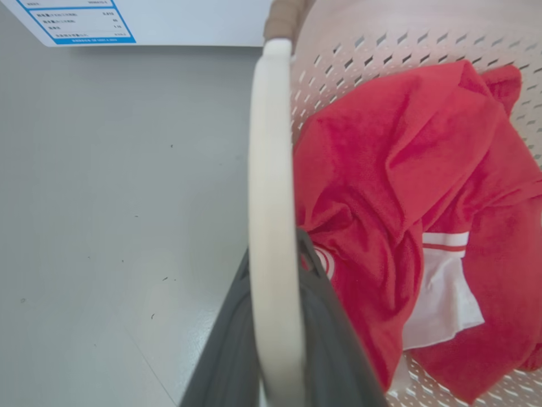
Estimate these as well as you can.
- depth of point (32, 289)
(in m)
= 0.213
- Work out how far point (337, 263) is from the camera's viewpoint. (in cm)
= 16.8
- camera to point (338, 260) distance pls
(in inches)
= 6.7
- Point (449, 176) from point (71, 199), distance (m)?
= 0.262
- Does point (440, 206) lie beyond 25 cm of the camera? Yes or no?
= No
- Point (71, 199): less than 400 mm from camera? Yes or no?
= Yes
